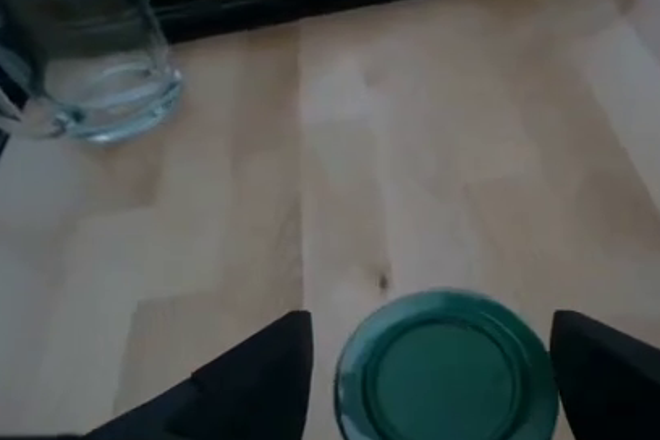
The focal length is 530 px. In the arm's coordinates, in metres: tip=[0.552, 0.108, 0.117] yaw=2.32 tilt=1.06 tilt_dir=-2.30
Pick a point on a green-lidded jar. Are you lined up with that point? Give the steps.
Green-lidded jar: pixel (447, 403)
Spot straight below the gripper: (434, 332)
Offset right in the picture ≈ 0.002 m
Offset up in the picture ≈ -0.018 m
Picture right, in the arm's axes = (cos(yaw), sin(yaw)) = (cos(2.32), sin(2.32)) = (-0.681, 0.732)
Picture up, in the arm's axes = (-sin(yaw), cos(yaw)) = (-0.732, -0.681)
Move = offset right × picture right + offset up × picture up = 0.002 × (-0.681, 0.732) + (-0.018) × (-0.732, -0.681) = (0.012, 0.014) m
Goal = tip + move = (0.552, 0.108) + (0.012, 0.014) = (0.564, 0.122) m
Length of the move = √(0.012² + 0.014²) = 0.018 m
Lined up (within 0.02 m)? 0.018 < 0.02, so yes
